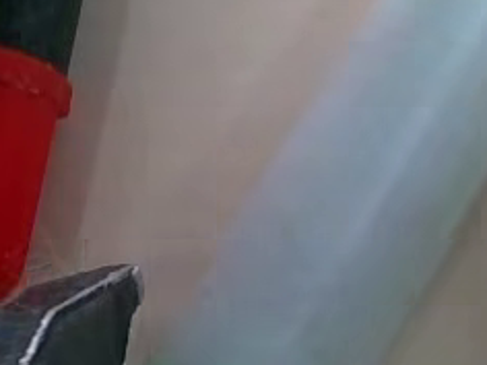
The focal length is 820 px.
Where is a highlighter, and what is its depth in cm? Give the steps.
Pixel: (370, 269)
Edge pixels: (216, 262), (387, 362)
Size in pixels = √((387 − 216)² + (362 − 262)²) = 198 px
Real size ≈ 2.6 cm
Distance = focal length × real size ÷ size in pixels = 820 × 2.6 ÷ 198 = 10.8 cm
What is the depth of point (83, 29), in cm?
11.2
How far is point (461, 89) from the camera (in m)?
0.106
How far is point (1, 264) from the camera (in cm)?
9.9
